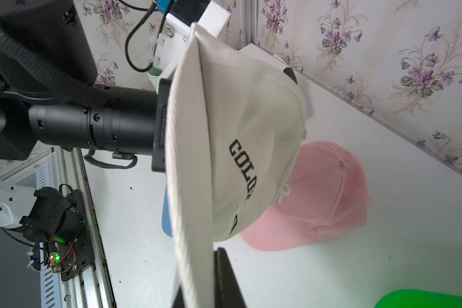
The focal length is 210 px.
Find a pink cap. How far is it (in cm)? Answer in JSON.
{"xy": [320, 193], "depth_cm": 35.8}
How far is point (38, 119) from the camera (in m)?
0.17
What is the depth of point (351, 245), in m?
0.39
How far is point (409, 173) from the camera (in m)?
0.44
